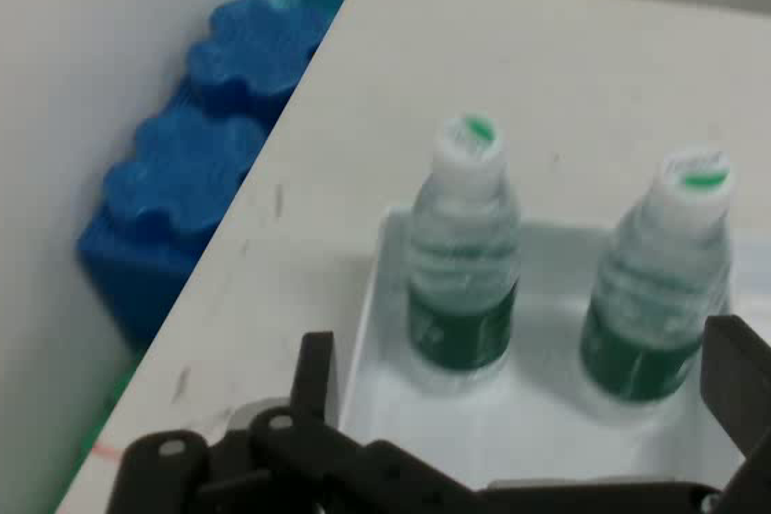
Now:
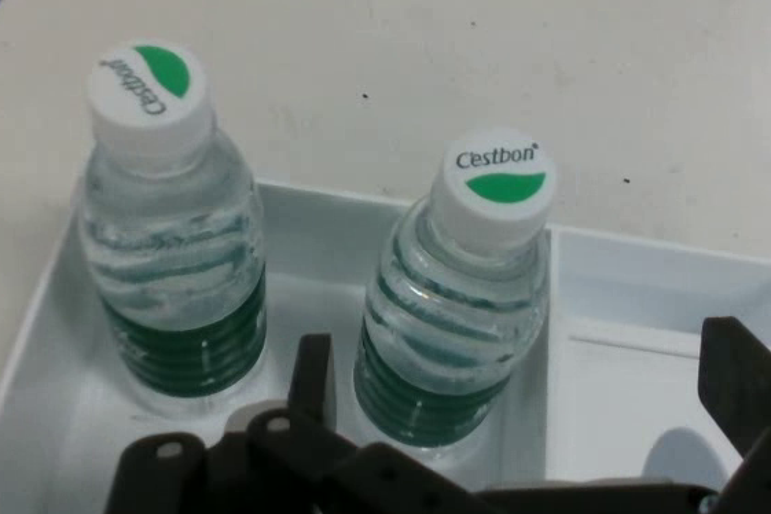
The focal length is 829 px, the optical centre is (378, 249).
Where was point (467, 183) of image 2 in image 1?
[676, 180]
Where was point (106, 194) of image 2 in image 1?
[431, 219]
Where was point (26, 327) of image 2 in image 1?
[358, 323]
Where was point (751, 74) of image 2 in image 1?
out of view
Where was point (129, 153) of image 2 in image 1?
[453, 189]
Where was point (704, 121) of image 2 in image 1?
out of view
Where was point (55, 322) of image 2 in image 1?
[369, 324]
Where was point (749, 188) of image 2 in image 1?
out of view
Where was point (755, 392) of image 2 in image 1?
on the gripper
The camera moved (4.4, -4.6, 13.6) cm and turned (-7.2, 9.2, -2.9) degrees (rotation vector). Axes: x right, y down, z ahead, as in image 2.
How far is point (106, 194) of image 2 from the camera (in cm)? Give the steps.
Match in image 1: (431, 219)
Lens distortion: small
Without the rotation = (431, 219) rotated by (7.2, -9.2, 2.9) degrees = (301, 113)
Shift in x = 301 - 106 = 195 px
Pixels from centre = 301 - 378 = -77 px
Depth = (focal length × move right - pixels from centre × move ahead) / shift = (829 × 4.4 - (-77) × 13.6) / 195 = (3647.6 - (-1047.2)) / 195 = 4694.8 / 195 = 24.1 cm
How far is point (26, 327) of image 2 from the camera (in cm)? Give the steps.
Match in image 1: (358, 323)
Lens distortion: small
Without the rotation = (358, 323) rotated by (7.2, -9.2, 2.9) degrees = (222, 214)
Shift in x = 222 - 26 = 196 px
Pixels from centre = 222 - 378 = -156 px
Depth = (focal length × move right - pixels from centre × move ahead) / shift = (829 × 4.4 - (-156) × 13.6) / 196 = (3647.6 - (-2121.6)) / 196 = 5769.2 / 196 = 29.4 cm
